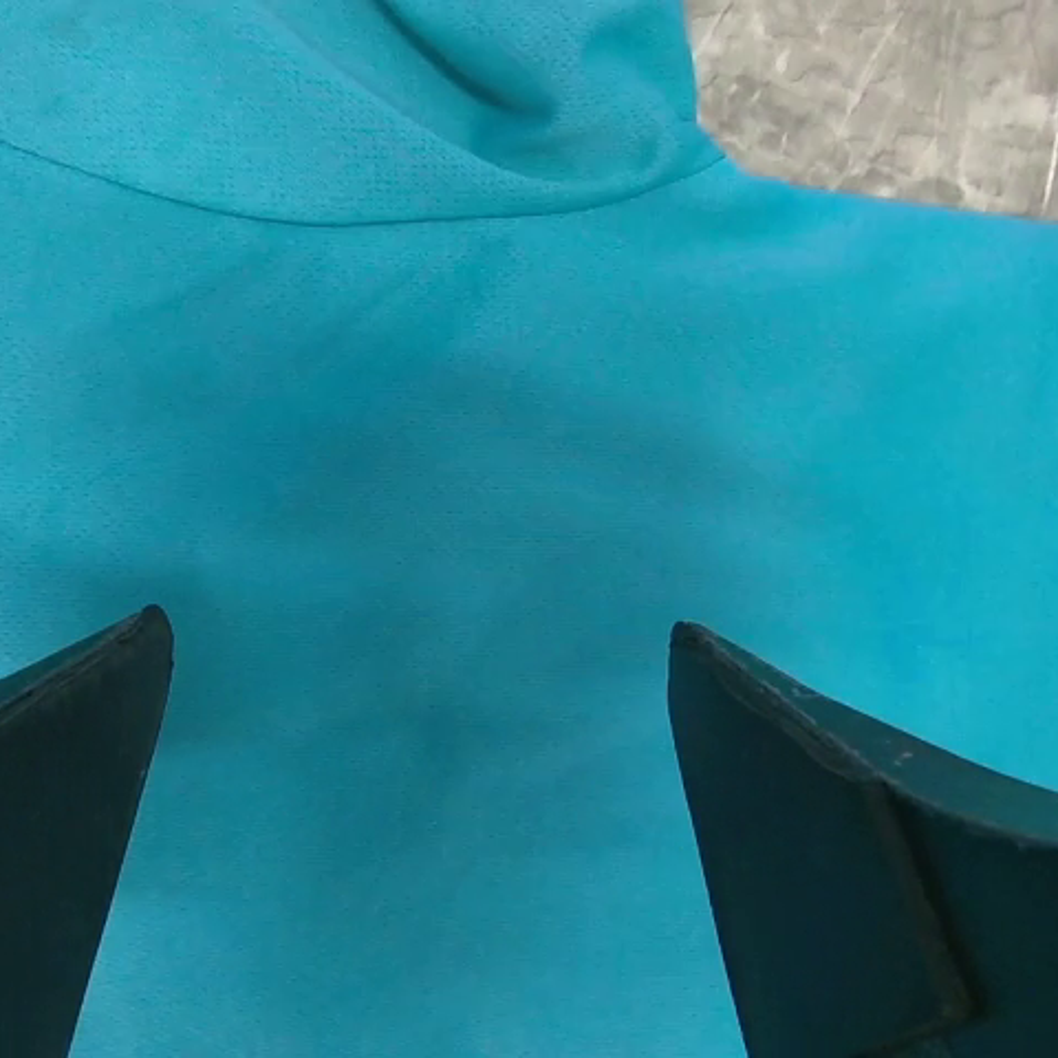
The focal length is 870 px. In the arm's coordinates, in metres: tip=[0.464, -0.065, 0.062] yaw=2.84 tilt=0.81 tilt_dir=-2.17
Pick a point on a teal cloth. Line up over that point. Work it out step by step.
Teal cloth: at (369, 336)
Going straight down, the gripper lands at: (367, 593)
Offset right in the image ≈ 0.000 m
Offset up in the image ≈ 0.056 m
Image right, in the arm's axes = (cos(yaw), sin(yaw)) = (cos(2.84), sin(2.84)) = (-0.955, 0.297)
Image up, in the arm's axes = (-sin(yaw), cos(yaw)) = (-0.297, -0.955)
Move = offset right × image right + offset up × image up = 0.000 × (-0.955, 0.297) + 0.056 × (-0.297, -0.955) = (-0.017, -0.053) m
New position = tip + move = (0.464, -0.065) + (-0.017, -0.053) = (0.447, -0.118) m
Distance to move = √((-0.017)² + (-0.053)²) = 0.056 m
Lined up to begin with (within 0.02 m)? 0.056 ≥ 0.02, so no
